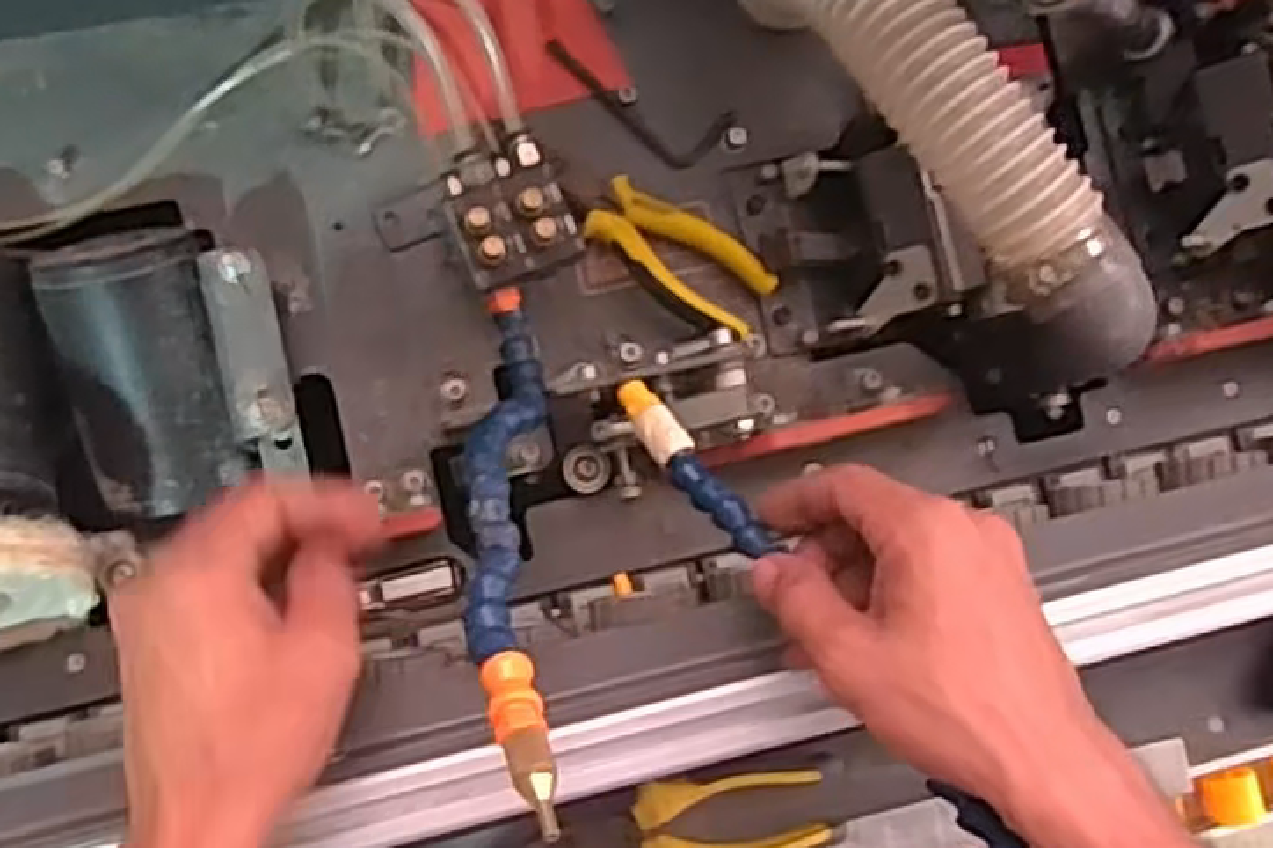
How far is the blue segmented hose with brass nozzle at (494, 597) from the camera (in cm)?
47.0
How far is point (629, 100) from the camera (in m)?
0.641
